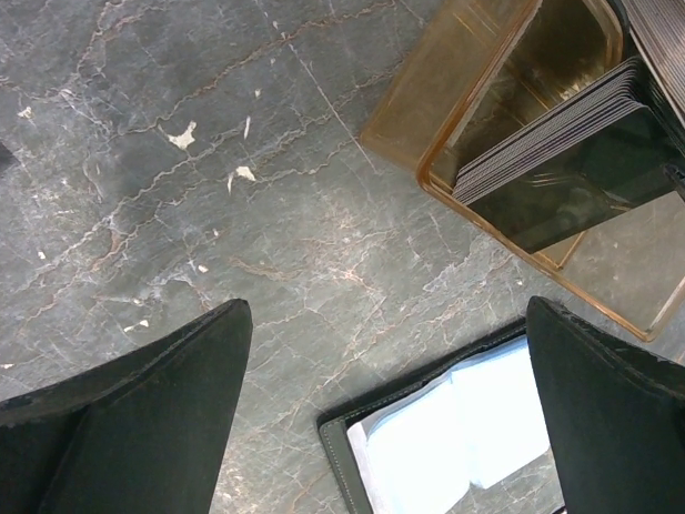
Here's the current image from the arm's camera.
Prompt: Based on this wrist cam shot, is the amber translucent compartment box at pixel (622, 264) left of where the TCP is now?
Response: No

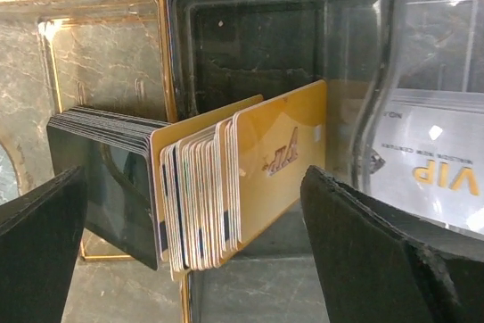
Prompt: Based on this wrist cam shot, is the whitish VIP card at pixel (463, 164) left of where the TCP is now?
Response: No

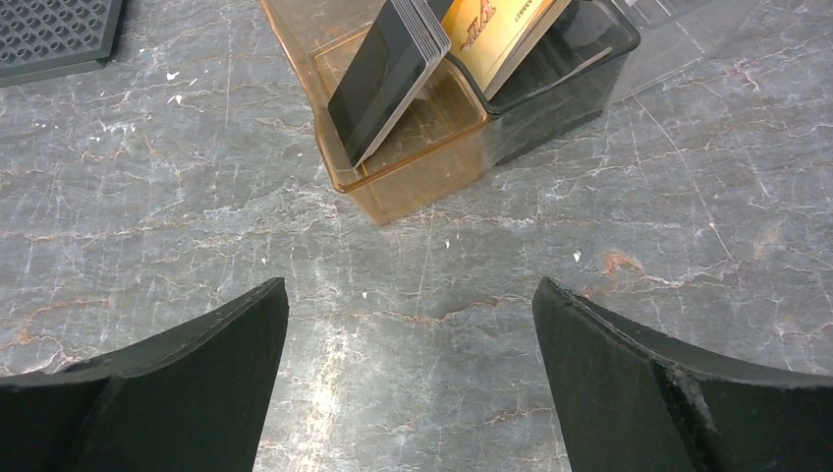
Prompt: Based on this wrist cam shot, is the amber translucent compartment box at pixel (461, 133) left of where the TCP is now?
Response: No

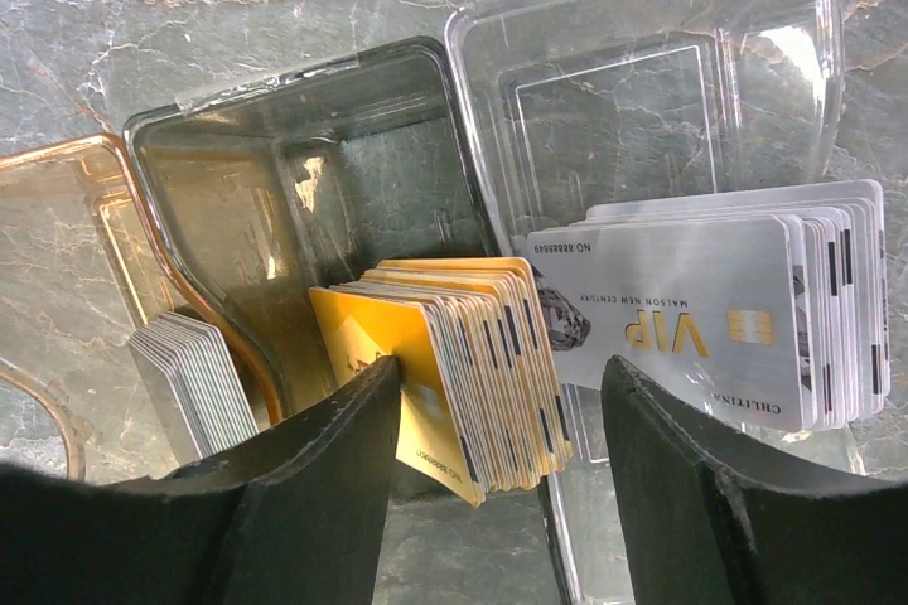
Prompt: Based on this wrist cam shot, is the whitish VIP card at pixel (676, 286) left of where the TCP is now?
Response: No

